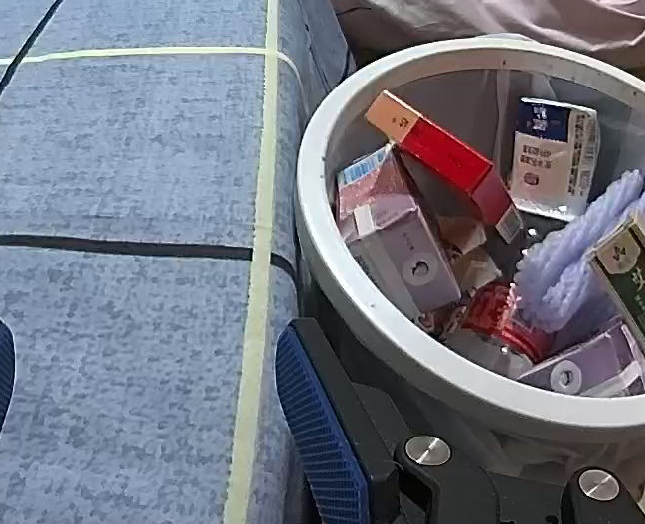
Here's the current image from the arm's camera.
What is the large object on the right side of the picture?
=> It is a trash bin with discarded packaging inside.
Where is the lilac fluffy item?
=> The lilac fluffy item is in the bin, among some small boxes.
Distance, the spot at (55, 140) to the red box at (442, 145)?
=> approx. 7.4 in
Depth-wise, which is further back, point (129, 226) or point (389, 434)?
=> point (129, 226)
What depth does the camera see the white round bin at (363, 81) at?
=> approx. 12.1 in
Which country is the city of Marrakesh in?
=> Morocco
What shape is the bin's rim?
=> Round
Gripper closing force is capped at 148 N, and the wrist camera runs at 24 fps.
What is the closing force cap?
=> 148 N
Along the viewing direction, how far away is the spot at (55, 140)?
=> approx. 11.1 in
